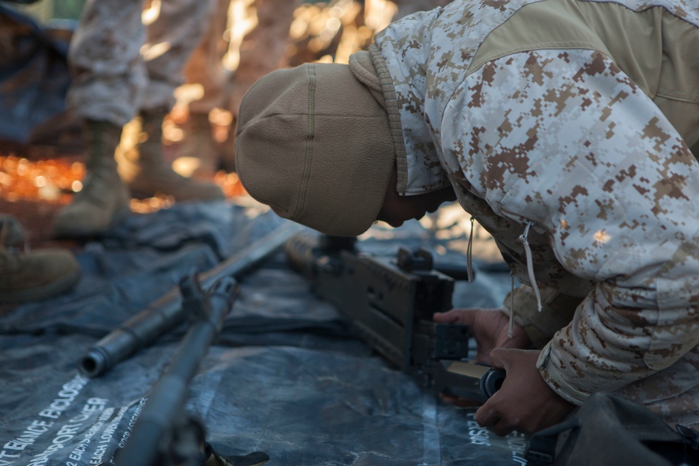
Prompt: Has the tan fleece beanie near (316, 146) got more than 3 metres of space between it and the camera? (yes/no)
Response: no

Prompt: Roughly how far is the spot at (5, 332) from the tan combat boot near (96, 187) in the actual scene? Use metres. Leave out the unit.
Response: 0.73

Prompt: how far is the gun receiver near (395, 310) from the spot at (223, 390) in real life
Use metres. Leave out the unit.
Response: 0.29

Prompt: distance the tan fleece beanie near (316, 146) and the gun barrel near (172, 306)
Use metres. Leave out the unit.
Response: 0.56

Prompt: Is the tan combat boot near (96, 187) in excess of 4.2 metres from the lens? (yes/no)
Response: no

